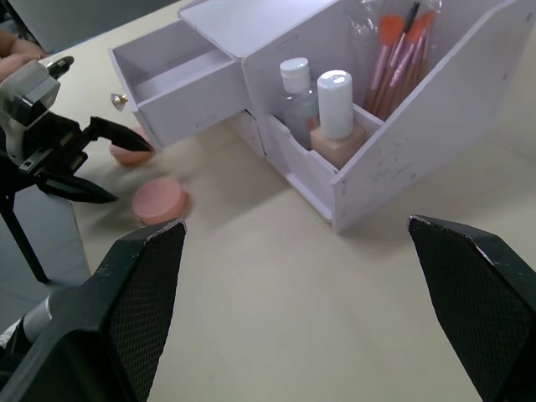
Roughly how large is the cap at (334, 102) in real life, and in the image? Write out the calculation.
Physical size ≈ 4.8 cm
Endpoints: (334, 70), (336, 139)
Apparent size = √((336 - 334)² + (139 - 70)²) = 69 px
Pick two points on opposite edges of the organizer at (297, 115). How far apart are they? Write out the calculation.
Physical size ≈ 32.3 cm
Endpoints: (136, 115), (495, 115)
Apparent size = 495 - 136 = 359 px
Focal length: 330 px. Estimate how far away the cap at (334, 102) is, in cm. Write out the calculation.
Depth = focal length × physical size / apparent size = 330 × 4.8 / 69 = 23.0 cm
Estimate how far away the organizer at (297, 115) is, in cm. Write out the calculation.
Depth = focal length × physical size / apparent size = 330 × 32.3 / 359 = 29.7 cm
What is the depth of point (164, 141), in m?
0.296
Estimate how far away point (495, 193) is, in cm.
27.6
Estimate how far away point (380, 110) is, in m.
0.324
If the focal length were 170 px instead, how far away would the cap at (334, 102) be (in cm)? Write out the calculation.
Depth = focal length × physical size / apparent size = 170 × 4.8 / 69 = 11.8 cm
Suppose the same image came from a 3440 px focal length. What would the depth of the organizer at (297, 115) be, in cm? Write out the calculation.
Depth = focal length × physical size / apparent size = 3440 × 32.3 / 359 = 309.5 cm
